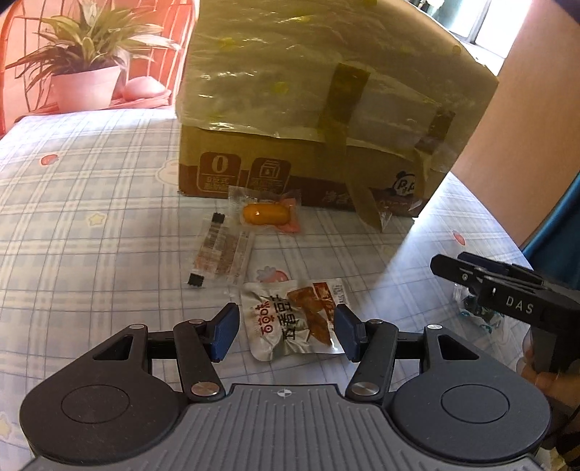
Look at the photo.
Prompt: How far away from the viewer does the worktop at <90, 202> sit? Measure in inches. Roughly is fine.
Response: The worktop at <90, 202> has a depth from the camera of 8 in.

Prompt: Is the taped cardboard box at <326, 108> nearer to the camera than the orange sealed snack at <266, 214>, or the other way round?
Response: Between the taped cardboard box at <326, 108> and the orange sealed snack at <266, 214>, the nearer to the camera turns out to be the taped cardboard box.

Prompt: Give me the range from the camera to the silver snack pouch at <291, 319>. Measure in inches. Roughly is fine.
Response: The distance from the camera to the silver snack pouch at <291, 319> is 7 in.

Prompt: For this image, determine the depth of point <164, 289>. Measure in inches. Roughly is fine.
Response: The picture puts point <164, 289> at a depth of 7 in.

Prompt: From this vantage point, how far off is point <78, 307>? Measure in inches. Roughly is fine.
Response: The camera sees point <78, 307> at a depth of 6 in.

